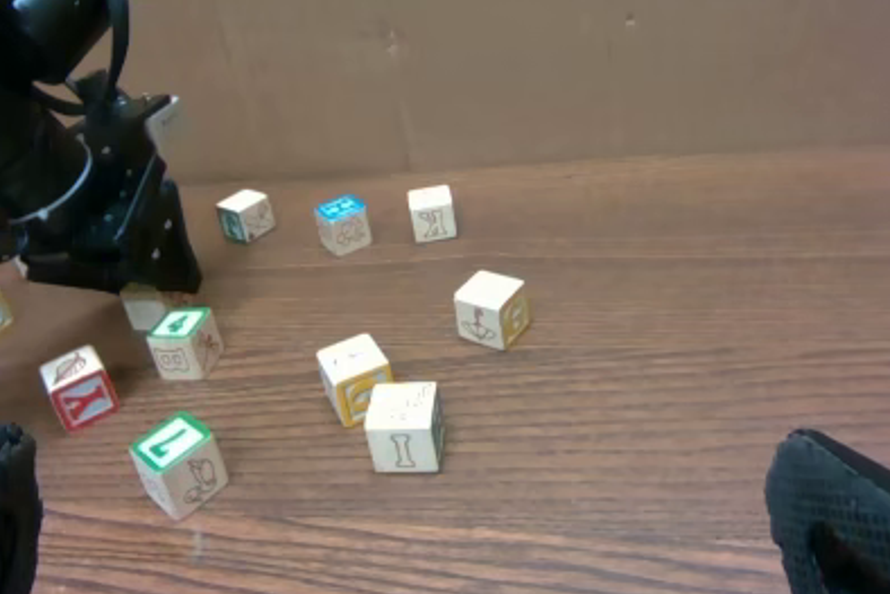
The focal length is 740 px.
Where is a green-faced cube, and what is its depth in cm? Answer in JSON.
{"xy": [184, 342], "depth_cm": 41.7}
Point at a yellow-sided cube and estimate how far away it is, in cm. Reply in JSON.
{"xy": [353, 360], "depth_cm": 37.4}
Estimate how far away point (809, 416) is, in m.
0.331
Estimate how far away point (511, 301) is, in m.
0.404
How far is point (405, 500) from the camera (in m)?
0.325
